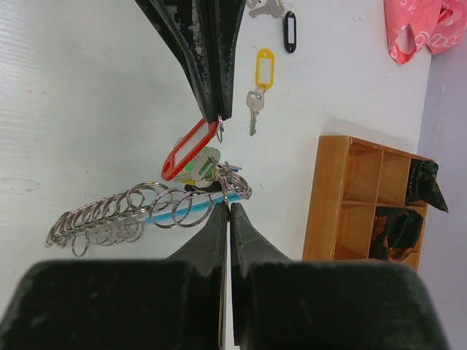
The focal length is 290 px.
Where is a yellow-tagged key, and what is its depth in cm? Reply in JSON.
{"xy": [265, 58], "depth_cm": 34.2}
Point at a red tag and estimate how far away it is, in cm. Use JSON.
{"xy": [200, 135], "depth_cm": 14.7}
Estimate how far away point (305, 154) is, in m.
0.399
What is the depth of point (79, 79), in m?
0.242
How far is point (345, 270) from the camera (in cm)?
3.3
